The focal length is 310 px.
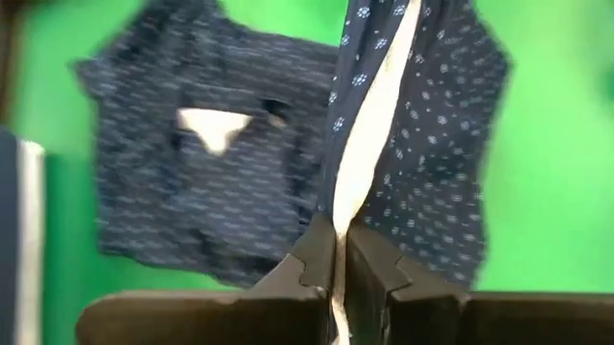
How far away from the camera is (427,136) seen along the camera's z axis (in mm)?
288

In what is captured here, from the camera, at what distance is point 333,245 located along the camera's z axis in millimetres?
85

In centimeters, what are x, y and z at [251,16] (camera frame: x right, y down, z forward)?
(-7.1, -19.4, 37.7)

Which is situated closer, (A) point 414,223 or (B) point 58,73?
(A) point 414,223

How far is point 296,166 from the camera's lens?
319mm

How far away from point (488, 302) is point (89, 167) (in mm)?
421

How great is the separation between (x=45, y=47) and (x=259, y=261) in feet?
1.33

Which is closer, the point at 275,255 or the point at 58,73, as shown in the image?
the point at 275,255

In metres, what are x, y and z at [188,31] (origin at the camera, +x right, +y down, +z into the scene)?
(-0.145, -0.172, 0.368)

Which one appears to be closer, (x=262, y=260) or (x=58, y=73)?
(x=262, y=260)

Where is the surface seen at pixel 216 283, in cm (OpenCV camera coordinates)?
(-9.0, 10.4, 29.9)

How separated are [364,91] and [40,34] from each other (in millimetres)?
506

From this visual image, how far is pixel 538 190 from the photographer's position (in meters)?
0.30

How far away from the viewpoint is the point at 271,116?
336 mm

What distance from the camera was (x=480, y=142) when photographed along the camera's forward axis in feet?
0.97

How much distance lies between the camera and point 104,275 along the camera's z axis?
323 millimetres

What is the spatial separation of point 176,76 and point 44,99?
182 millimetres

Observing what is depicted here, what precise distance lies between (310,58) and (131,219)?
25.0 cm

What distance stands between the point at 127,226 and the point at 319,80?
0.808 feet

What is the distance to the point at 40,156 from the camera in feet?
1.16

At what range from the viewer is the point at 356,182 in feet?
0.34
